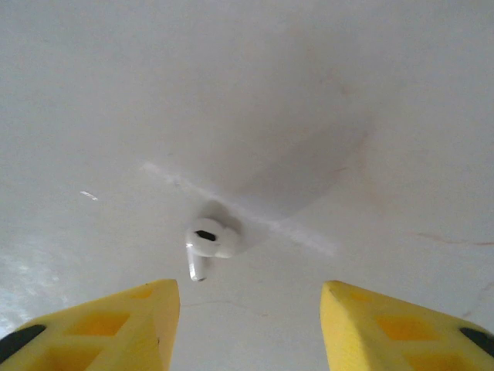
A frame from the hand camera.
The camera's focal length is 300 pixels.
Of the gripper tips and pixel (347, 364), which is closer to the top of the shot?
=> the gripper tips
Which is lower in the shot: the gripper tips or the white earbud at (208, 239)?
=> the gripper tips
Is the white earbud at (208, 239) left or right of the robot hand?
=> left
